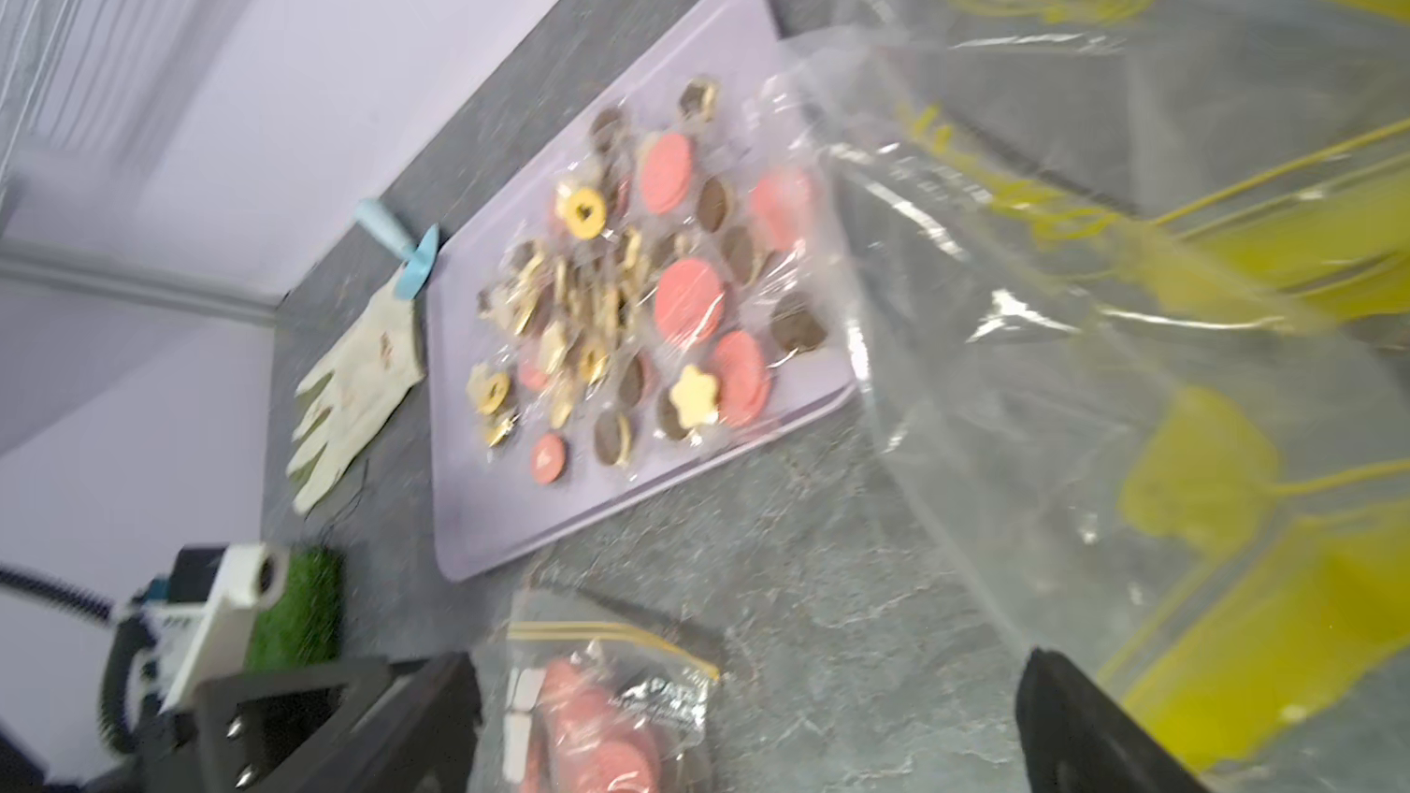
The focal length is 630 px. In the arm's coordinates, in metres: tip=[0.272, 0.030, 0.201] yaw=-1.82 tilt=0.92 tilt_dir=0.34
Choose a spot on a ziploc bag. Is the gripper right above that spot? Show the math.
Ziploc bag: at (603, 770)
Going straight down, the gripper lands at: (1036, 587)
Error right in the picture ~ -0.202 m
Error up in the picture ~ -0.091 m
Picture right, in the arm's axes = (cos(yaw), sin(yaw)) = (cos(-1.82), sin(-1.82)) = (-0.247, -0.969)
Picture up, in the arm's axes = (-sin(yaw), cos(yaw)) = (0.969, -0.247)
Move = error right * picture right + error up * picture up = -0.202 * (-0.247, -0.969) + (-0.091) * (0.969, -0.247) = (-0.038, 0.218) m
Target = tip + move = (0.272, 0.030) + (-0.038, 0.218) = (0.234, 0.248) m
Length of the move = sqrt((-0.038)**2 + 0.218**2) = 0.221 m
Lined up (within 0.02 m)? 0.221 >= 0.02, so no
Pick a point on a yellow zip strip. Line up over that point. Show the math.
Yellow zip strip: at (528, 629)
Going straight down, the gripper lands at: (1036, 587)
Error right in the picture ~ -0.316 m
Error up in the picture ~ -0.046 m
Picture right, in the arm's axes = (cos(yaw), sin(yaw)) = (cos(-1.82), sin(-1.82)) = (-0.247, -0.969)
Picture up, in the arm's axes = (-sin(yaw), cos(yaw)) = (0.969, -0.247)
Move = error right * picture right + error up * picture up = -0.316 * (-0.247, -0.969) + (-0.046) * (0.969, -0.247) = (0.033, 0.318) m
Target = tip + move = (0.272, 0.030) + (0.033, 0.318) = (0.305, 0.348) m
Length of the move = sqrt(0.033**2 + 0.318**2) = 0.320 m
Lined up before the move (within 0.02 m)? 0.320 >= 0.02, so no
